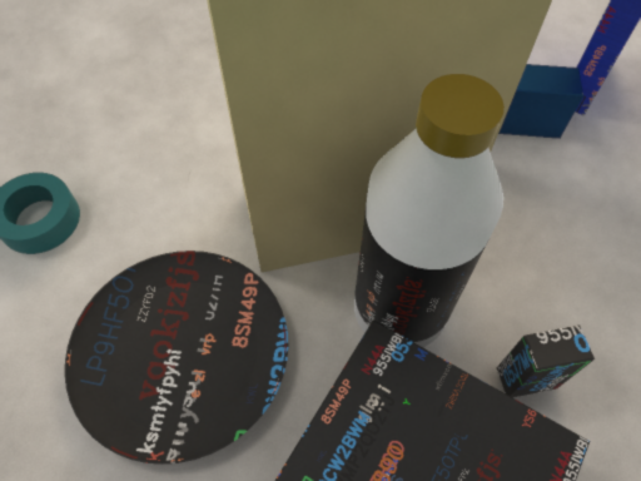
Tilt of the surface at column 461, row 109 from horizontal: 0 degrees
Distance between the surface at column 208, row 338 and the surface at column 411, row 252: 6 inches
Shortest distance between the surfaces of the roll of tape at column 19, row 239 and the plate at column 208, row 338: 2 inches
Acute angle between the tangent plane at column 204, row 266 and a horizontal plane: 23 degrees
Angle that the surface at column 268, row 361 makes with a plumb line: 69 degrees
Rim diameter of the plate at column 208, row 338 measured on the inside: 5 inches
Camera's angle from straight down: 30 degrees
